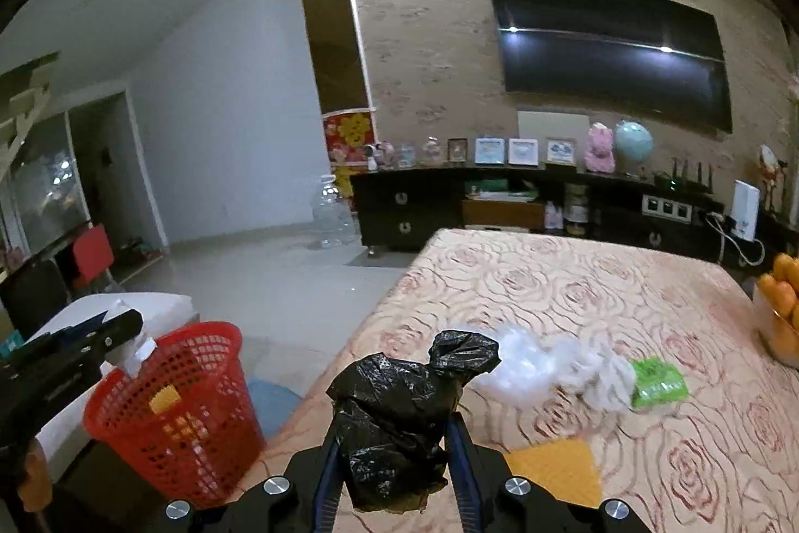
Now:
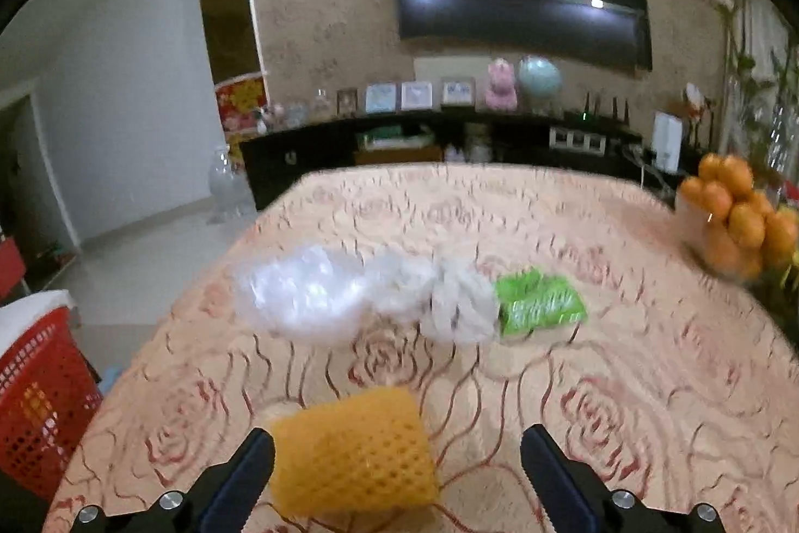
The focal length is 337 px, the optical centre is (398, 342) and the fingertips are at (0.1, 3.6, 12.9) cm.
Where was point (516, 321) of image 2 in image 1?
[643, 396]
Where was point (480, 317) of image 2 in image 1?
[625, 393]
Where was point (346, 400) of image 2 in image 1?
[538, 447]
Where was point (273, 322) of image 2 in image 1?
[485, 383]
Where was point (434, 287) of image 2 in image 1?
[600, 370]
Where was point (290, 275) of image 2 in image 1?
[506, 350]
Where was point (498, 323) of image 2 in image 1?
[631, 397]
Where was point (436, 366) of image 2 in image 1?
[593, 425]
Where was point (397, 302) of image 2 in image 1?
[574, 378]
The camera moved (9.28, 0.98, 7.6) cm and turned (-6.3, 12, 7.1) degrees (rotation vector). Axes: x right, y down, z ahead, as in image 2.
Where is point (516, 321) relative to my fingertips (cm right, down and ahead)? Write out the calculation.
Same point in image 1: (643, 396)
Lens distortion: too large to triangulate
Estimated depth ≈ 20.9 cm
Right of the camera ≈ 7.7 cm
Down from the camera ≈ -1.4 cm
Offset = (right, down, depth) - fingertips = (7.7, -1.4, 20.9) - (0.1, 3.6, 12.9) = (7.6, -5.0, 8.0) cm
Would closing now pinch that exact spot? no
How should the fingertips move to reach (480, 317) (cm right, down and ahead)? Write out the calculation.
Same point in image 1: (625, 393)
Lens distortion: too large to triangulate
Estimated depth ≈ 19.6 cm
Right of the camera = (x - centre x) · depth / focal length = (480 - 398) · 19.6 / 337 = 4.8 cm
Down from the camera = (y - centre y) · depth / focal length = (317 - 342) · 19.6 / 337 = -1.5 cm
Offset = (right, down, depth) - fingertips = (4.8, -1.5, 19.6) - (0.1, 3.6, 12.9) = (4.7, -5.1, 6.7) cm
Would closing now pinch that exact spot? no
